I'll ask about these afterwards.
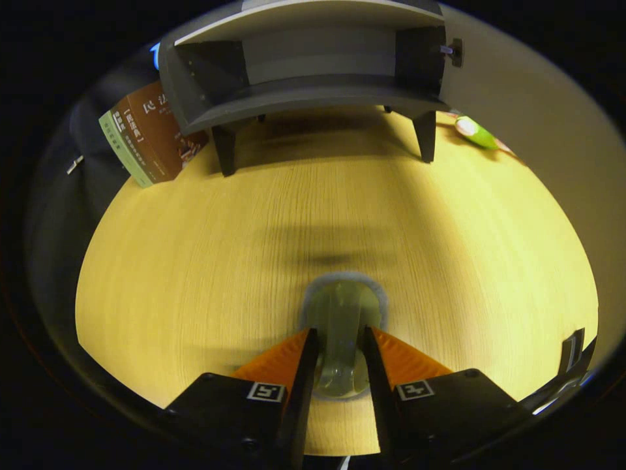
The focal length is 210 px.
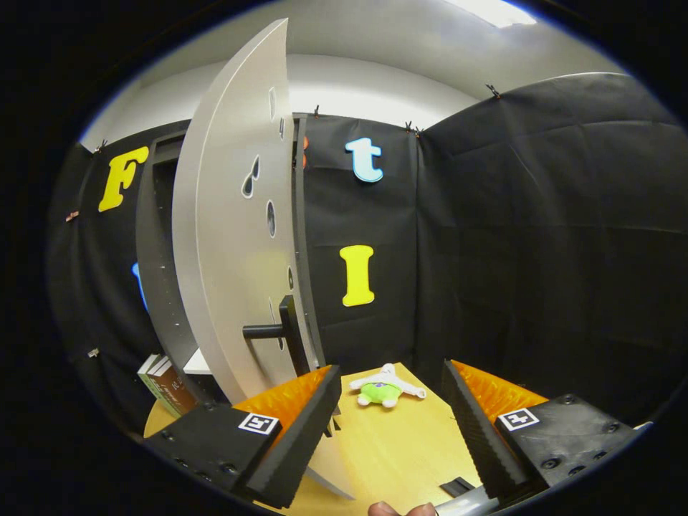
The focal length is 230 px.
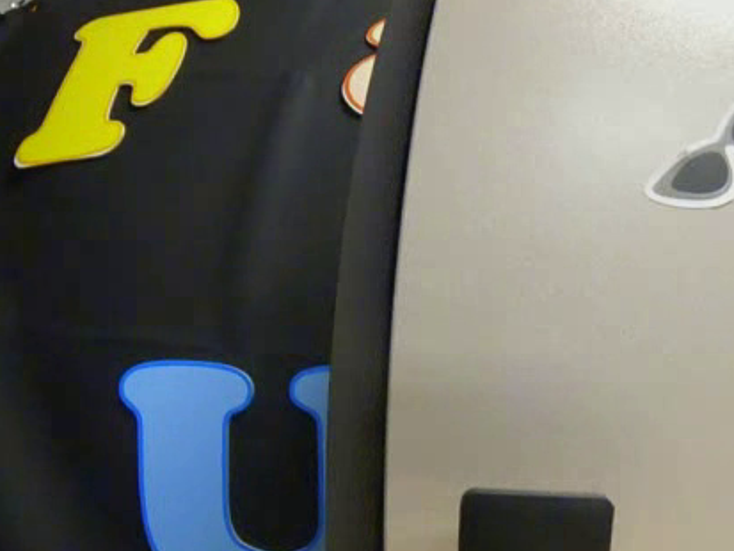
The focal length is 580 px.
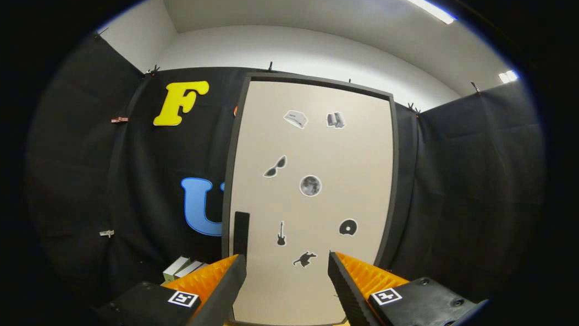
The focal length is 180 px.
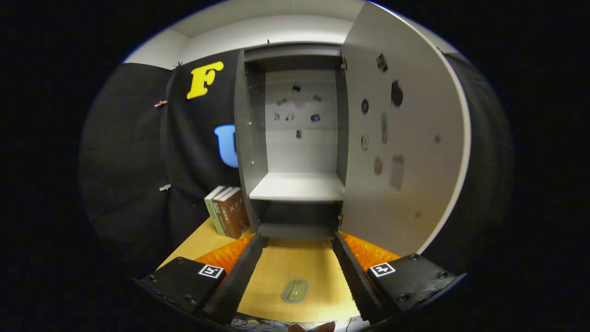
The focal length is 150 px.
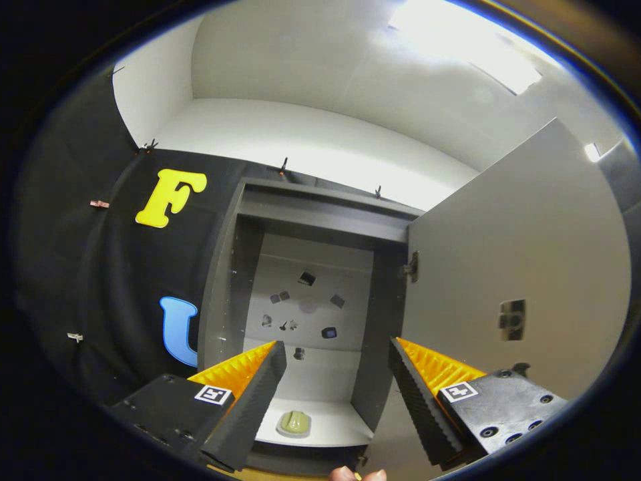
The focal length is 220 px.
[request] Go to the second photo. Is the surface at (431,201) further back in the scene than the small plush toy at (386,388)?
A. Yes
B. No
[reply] A
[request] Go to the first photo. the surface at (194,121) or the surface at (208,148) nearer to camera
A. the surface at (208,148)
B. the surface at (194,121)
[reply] B
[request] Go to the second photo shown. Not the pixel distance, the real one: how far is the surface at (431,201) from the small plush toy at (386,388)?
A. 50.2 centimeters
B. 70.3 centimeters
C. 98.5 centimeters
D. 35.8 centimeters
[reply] C
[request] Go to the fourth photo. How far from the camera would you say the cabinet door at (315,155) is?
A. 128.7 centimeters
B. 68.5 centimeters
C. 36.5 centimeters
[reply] C
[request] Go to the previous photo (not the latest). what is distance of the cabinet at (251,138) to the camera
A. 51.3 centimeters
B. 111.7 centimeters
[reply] A
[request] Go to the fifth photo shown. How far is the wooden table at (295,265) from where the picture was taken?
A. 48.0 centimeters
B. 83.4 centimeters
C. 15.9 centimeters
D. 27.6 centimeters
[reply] A
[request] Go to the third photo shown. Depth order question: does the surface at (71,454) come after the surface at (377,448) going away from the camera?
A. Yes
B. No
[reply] A
